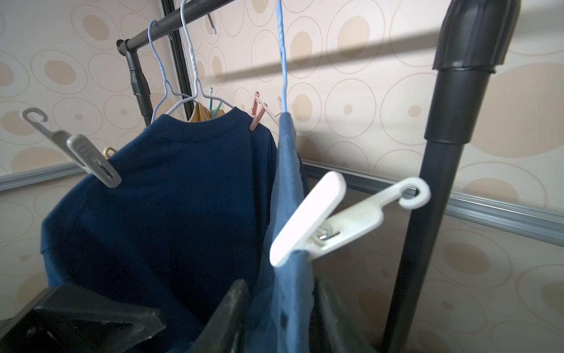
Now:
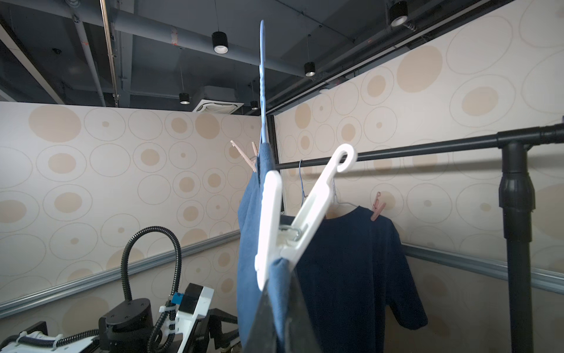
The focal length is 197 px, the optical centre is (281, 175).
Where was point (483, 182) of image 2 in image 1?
[421, 71]
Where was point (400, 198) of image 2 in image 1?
[318, 103]
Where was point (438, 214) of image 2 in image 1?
[358, 124]
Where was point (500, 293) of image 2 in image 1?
[405, 219]
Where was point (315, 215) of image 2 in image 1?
moved
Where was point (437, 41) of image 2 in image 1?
out of view
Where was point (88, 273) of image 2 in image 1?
out of view
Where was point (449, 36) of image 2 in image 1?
out of view
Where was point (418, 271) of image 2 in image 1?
hidden
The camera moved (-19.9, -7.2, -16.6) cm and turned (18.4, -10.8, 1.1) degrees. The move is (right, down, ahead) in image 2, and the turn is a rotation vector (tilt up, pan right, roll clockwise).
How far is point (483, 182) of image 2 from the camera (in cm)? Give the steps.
Match in image 1: (421, 71)
Lens distortion: small, but non-square pixels can throw off triangulation
Depth by eye ≈ 44.9 cm
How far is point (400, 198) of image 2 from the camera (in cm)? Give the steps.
Match in image 1: (318, 103)
Lens distortion: small
Without the rotation = (318, 103) rotated by (-18.4, 10.8, -1.1) degrees = (354, 166)
Shift in x = 354 - 400 = -46 px
Pixels from centre = 354 - 281 = 73 px
Depth = (focal length · move right - pixels from centre · move ahead) / shift = (197 · (-19.9) - 73 · (-16.6)) / (-46) = (-3920.3 - (-1211.8)) / (-46) = -2708.5 / (-46) = 58.9 cm
